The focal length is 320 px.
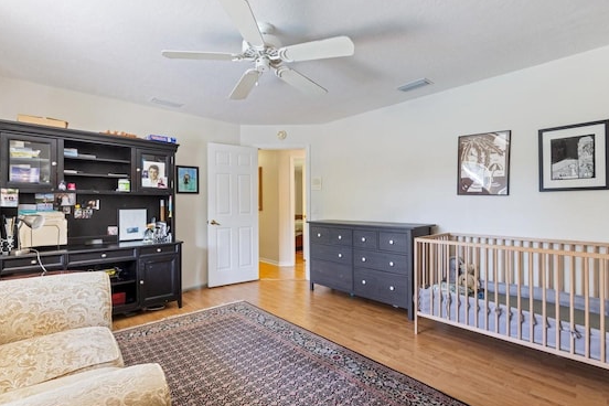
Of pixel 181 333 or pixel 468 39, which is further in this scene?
pixel 181 333

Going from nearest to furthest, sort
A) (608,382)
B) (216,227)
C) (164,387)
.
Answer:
(164,387) → (608,382) → (216,227)

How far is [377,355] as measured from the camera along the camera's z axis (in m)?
2.40

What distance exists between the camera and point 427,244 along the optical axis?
9.71 ft

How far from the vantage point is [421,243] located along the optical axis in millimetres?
2911

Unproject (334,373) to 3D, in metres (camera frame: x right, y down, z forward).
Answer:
(0.21, 1.17, 2.15)

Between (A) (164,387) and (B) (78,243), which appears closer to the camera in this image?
(A) (164,387)

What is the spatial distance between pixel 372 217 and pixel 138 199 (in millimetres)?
2919

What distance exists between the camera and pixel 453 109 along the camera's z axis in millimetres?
3299

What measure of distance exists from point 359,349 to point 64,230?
2.95m

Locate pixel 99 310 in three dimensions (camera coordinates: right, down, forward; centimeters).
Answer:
(-129, 68, 201)

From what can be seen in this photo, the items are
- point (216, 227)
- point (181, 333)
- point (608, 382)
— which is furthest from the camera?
point (216, 227)

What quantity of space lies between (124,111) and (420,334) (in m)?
3.99

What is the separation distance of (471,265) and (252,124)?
350 centimetres

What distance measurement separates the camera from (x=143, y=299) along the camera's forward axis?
336cm

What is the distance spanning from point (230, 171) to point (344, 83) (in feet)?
7.09

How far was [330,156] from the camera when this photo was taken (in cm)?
470

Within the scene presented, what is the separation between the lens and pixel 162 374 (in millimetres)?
1056

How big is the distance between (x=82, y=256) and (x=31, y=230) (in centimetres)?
46

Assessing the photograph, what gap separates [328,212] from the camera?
15.5 feet

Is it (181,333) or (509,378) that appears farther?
(181,333)

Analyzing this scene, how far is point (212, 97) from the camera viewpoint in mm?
3552

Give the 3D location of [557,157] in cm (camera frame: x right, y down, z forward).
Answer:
(214, -39, 262)
